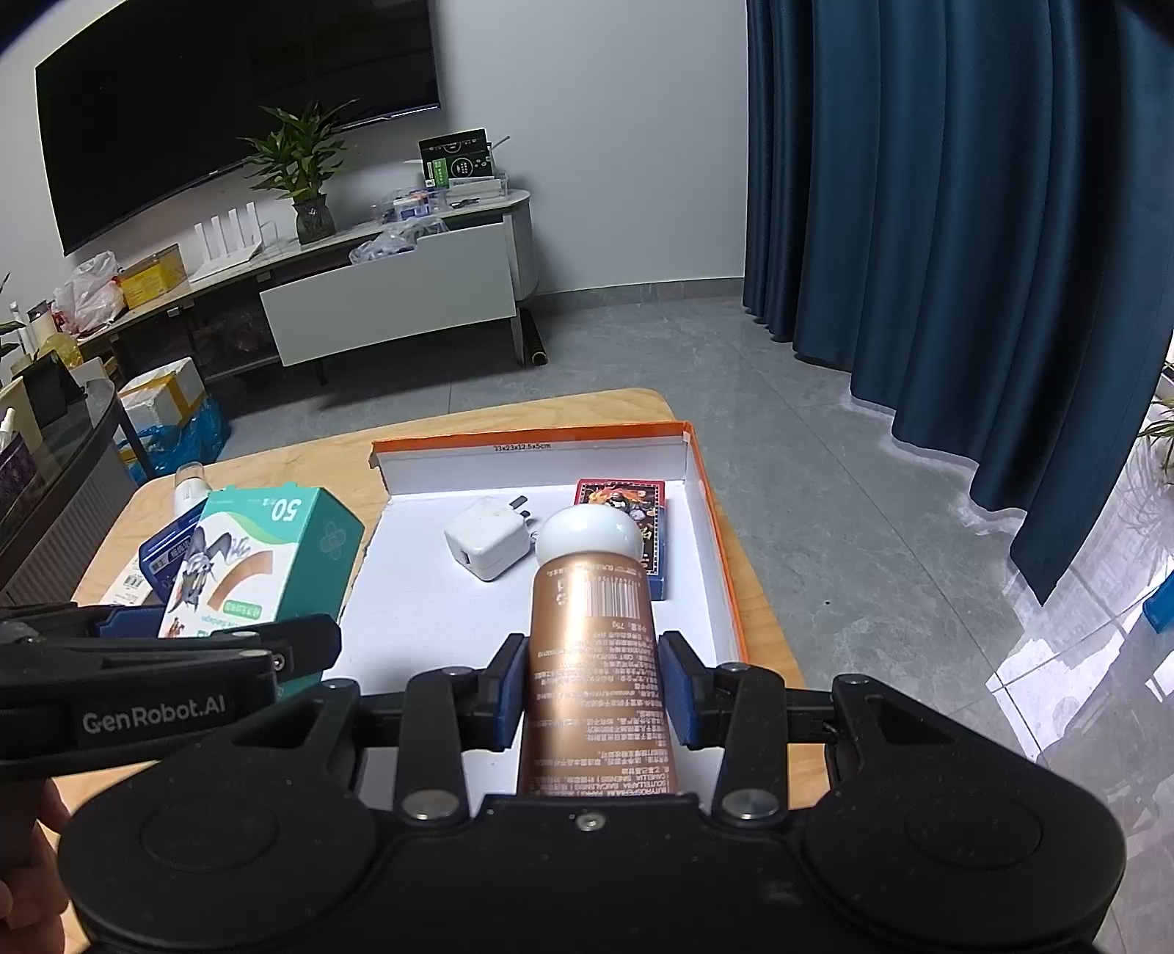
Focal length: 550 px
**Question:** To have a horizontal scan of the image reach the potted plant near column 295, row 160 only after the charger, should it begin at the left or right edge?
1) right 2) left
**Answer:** 1

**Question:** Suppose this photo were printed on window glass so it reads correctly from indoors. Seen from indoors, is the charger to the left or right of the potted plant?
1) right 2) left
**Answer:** 1

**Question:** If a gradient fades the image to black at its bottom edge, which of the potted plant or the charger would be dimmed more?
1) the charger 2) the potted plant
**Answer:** 1

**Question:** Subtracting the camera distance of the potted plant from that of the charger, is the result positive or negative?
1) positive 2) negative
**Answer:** 2

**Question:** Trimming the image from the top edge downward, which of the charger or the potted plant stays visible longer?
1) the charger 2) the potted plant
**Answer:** 1

